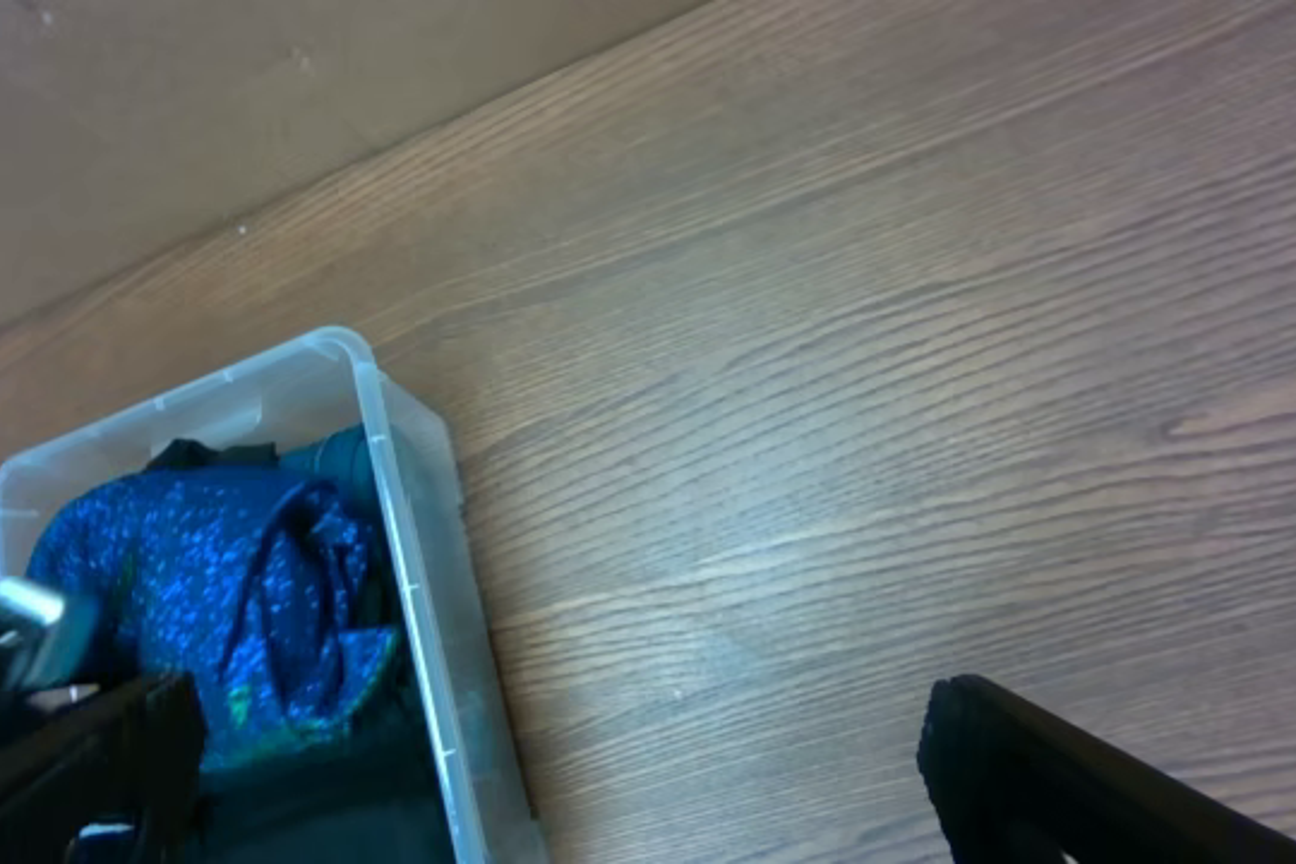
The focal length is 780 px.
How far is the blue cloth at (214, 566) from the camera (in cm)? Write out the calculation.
True size ≈ 18.5 cm
Opposite edges: (133, 475), (351, 718)
Size in the image = √((351 − 133)² + (718 − 475)²) = 326 px
Depth = focal length × true size ÷ size in the image = 780 × 18.5 ÷ 326 = 44.3 cm
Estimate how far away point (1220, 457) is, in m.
0.410
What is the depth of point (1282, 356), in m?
0.410
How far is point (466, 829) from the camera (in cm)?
35.9
